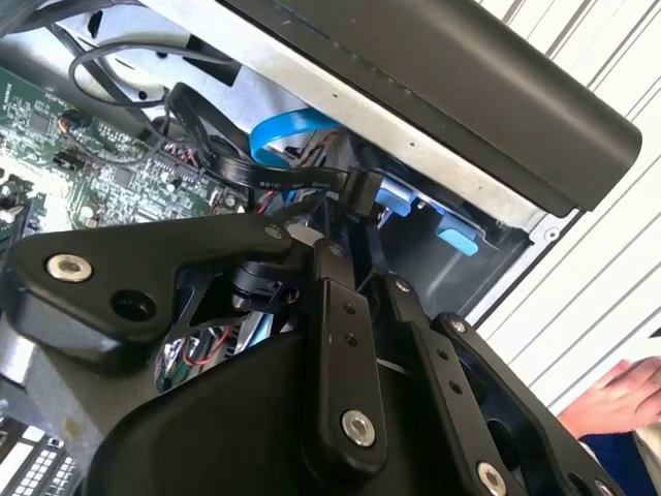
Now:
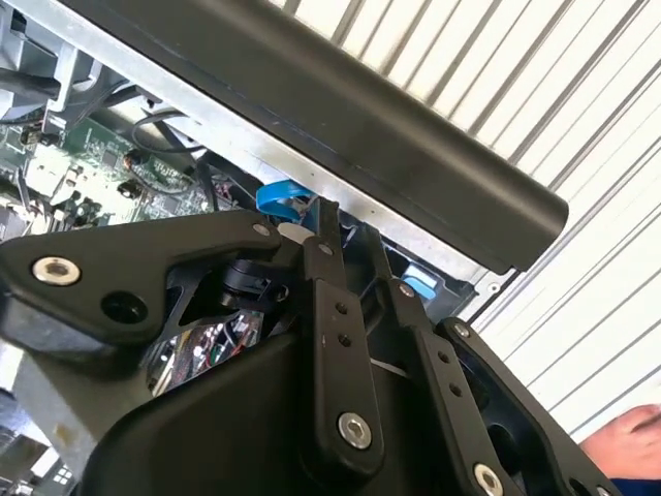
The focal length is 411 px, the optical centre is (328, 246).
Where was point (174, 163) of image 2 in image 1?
[123, 126]
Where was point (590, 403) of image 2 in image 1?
[579, 364]
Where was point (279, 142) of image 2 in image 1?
[291, 51]
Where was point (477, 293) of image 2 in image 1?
[532, 243]
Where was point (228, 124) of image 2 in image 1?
[219, 26]
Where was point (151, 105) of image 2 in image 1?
[94, 32]
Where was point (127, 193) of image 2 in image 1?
[66, 165]
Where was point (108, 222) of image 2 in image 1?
[45, 204]
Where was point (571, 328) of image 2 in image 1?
[564, 289]
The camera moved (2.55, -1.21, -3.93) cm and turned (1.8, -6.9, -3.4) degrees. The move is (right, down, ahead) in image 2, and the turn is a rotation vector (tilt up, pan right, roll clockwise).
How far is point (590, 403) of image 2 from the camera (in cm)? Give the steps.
In image 1: (579, 364)
Lens distortion: small
Corrected for the turn = (579, 364) rotated by (-1.8, 6.9, 3.4) degrees = (647, 407)
Shift in x = 647 − 590 = 57 px
Pixels from centre = 647 − 328 = 319 px
Depth = (focal length × move right − pixels from centre × move ahead) ÷ shift = (411 × 2.55 − 319 × (-3.93)) ÷ 57 = (1048.05 − (-1253.67)) ÷ 57 = 2301.72 ÷ 57 = 40.4 cm
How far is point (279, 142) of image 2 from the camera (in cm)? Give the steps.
In image 1: (291, 51)
Lens distortion: small
Corrected for the turn = (291, 51) rotated by (-1.8, 6.9, 3.4) degrees = (352, 67)
Shift in y = 67 − 142 = -75 px
Pixels from centre = 67 − 246 = -179 px
Depth = (focal length × move down − pixels from centre × move ahead) ÷ shift = (411 × (-1.21) − (-179) × (-3.93)) ÷ (-75) = (-497.31 − 703.47) ÷ (-75) = -1200.78 ÷ (-75) = 16.0 cm
